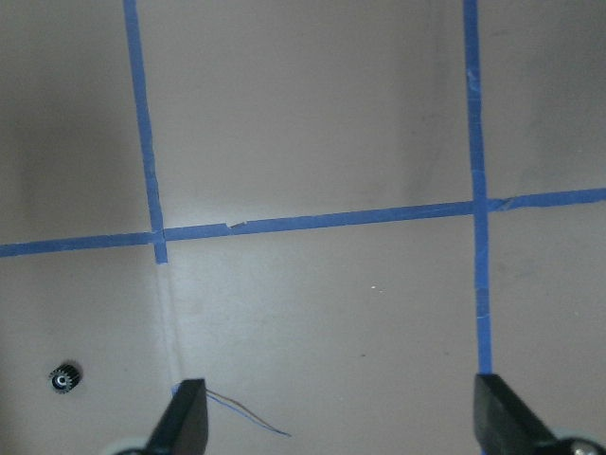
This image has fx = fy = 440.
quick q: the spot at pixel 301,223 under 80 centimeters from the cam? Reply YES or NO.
YES

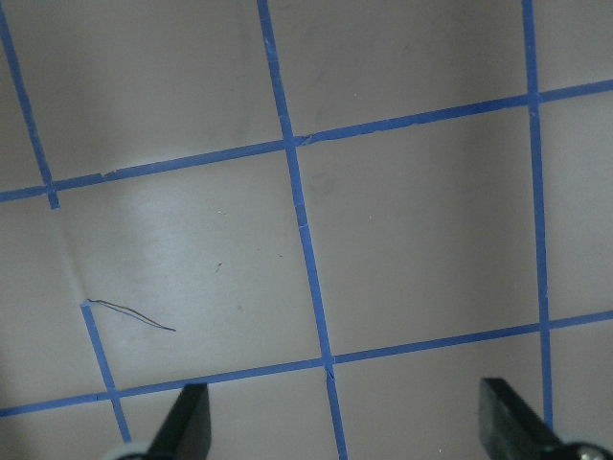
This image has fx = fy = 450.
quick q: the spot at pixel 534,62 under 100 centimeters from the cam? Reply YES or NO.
YES

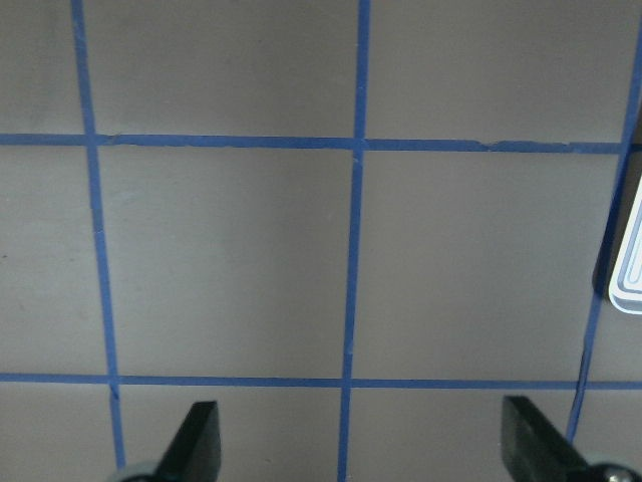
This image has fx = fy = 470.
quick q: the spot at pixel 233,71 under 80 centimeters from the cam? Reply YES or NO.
YES

